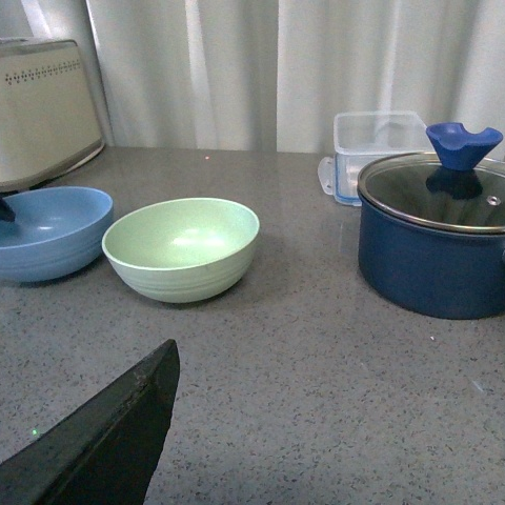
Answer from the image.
the dark navy pot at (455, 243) horizontal side vs hand = right
sideways move to the green bowl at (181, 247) = 137 millimeters to the left
